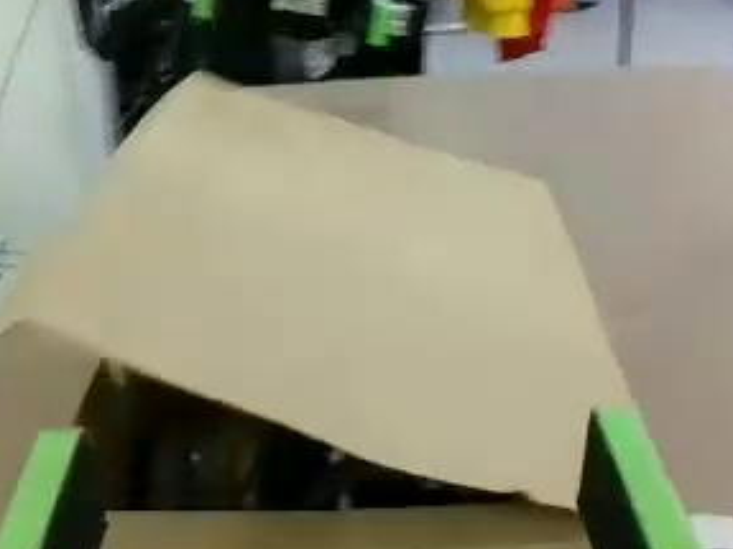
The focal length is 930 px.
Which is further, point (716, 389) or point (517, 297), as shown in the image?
point (716, 389)

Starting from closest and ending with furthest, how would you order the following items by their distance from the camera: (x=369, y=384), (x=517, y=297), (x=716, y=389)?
(x=369, y=384) → (x=517, y=297) → (x=716, y=389)

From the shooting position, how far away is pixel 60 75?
1.70 metres

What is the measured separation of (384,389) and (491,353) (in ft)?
0.17

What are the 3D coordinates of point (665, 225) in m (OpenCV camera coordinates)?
(0.196, -0.029, 0.588)

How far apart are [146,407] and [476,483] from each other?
16.5cm

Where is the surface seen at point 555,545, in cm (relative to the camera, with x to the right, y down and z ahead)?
(5.1, 7.3, 24.0)

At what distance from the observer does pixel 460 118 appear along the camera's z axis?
79.5 cm

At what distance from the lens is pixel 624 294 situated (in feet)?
1.70

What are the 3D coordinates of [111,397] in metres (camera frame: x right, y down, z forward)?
(-0.093, 0.046, 0.331)

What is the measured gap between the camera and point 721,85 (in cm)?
83.6

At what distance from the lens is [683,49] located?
3961 mm

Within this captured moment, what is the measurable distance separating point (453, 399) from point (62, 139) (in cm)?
162.5

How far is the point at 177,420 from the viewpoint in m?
0.38

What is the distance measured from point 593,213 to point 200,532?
427mm

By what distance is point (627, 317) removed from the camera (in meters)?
0.50

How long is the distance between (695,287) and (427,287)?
9.27 inches

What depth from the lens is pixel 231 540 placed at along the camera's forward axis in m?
0.25

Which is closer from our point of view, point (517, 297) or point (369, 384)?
point (369, 384)

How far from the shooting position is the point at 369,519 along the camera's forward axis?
0.25 m

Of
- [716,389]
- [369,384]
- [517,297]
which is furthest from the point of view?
[716,389]

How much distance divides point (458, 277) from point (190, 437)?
0.420 feet
